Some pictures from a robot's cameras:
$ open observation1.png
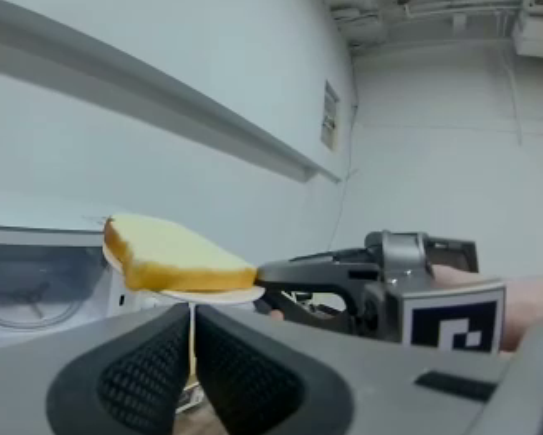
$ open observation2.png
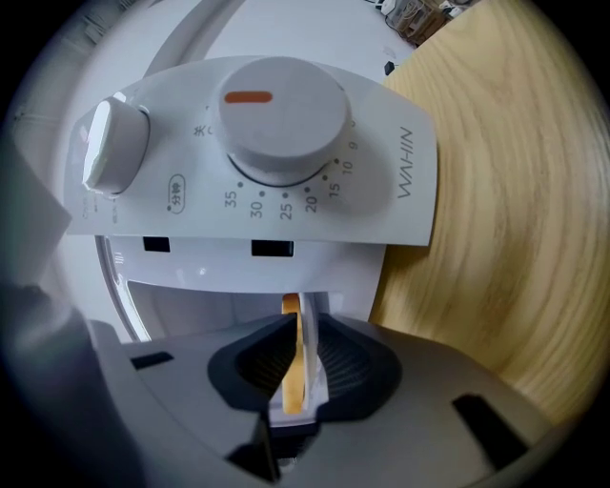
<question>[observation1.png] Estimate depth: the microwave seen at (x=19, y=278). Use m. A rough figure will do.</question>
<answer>0.4</answer>
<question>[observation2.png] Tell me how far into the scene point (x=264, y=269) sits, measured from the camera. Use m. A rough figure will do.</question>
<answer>0.1</answer>
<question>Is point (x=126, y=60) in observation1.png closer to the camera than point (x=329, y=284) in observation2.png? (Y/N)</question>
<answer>N</answer>
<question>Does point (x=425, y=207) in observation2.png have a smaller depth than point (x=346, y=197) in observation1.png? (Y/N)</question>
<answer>Y</answer>
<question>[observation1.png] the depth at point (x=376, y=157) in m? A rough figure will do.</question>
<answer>2.8</answer>
